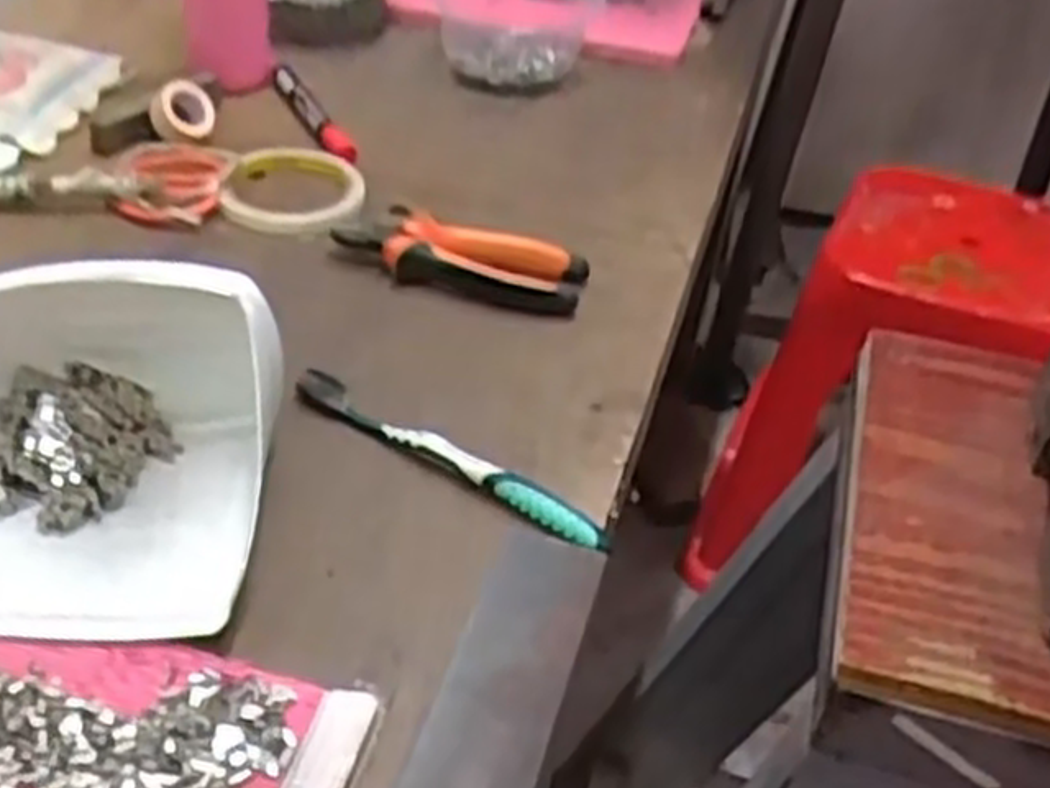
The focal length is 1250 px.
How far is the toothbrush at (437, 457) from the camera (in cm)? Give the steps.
Edge pixels: (298, 379), (609, 545)
Physical size parallel to the image plane ~ 17.2 cm
Size in pixels = sqrt((609 - 298)**2 + (545 - 379)**2) = 353 px
Depth = focal length * physical size / size in pixels = 1250 * 17.2 / 353 = 60.9 cm
